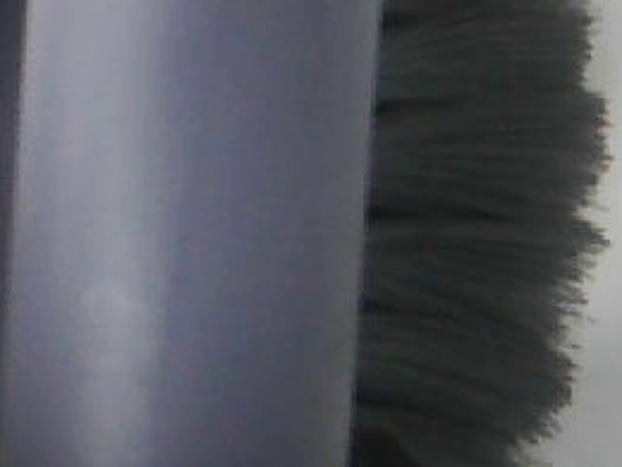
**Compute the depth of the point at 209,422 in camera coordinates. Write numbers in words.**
nine centimetres

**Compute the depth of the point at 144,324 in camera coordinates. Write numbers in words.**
nine centimetres

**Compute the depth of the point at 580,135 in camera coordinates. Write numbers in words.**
eighteen centimetres

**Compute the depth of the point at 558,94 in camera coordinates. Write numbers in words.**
eighteen centimetres

